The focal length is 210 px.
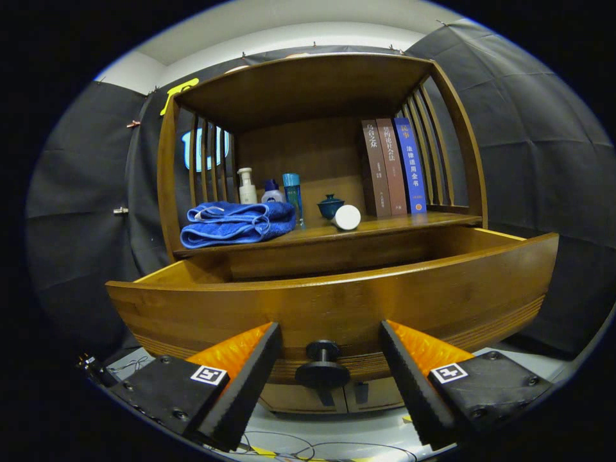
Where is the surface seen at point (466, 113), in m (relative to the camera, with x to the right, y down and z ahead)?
(0.253, -0.235, 0.219)

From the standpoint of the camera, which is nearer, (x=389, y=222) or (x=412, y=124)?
(x=389, y=222)

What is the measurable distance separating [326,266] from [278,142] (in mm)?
458

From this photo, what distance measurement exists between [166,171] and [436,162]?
541 mm

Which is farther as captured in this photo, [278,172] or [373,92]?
[278,172]

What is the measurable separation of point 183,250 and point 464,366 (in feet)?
1.25

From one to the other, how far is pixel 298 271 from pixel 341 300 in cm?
30.0

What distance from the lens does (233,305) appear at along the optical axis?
0.14m

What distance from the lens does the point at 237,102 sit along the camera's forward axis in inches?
15.54

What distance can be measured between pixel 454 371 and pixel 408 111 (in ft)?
2.04

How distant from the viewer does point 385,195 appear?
0.44 metres

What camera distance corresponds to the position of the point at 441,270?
0.414ft

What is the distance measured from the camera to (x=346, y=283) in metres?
0.13

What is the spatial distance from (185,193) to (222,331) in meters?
1.02

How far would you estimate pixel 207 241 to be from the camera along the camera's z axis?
0.31 meters

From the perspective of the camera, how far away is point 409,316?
0.433 feet

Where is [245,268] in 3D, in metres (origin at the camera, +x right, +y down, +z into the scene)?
(-0.139, 0.093, 0.442)

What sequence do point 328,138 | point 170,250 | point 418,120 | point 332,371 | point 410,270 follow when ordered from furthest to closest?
point 328,138
point 418,120
point 170,250
point 410,270
point 332,371

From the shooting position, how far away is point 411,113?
41.2cm

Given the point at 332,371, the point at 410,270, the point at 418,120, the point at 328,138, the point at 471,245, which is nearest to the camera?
the point at 332,371

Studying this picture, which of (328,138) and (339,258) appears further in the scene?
(328,138)

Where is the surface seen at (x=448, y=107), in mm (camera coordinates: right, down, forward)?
(241, -263, 248)

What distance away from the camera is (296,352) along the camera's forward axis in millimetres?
144
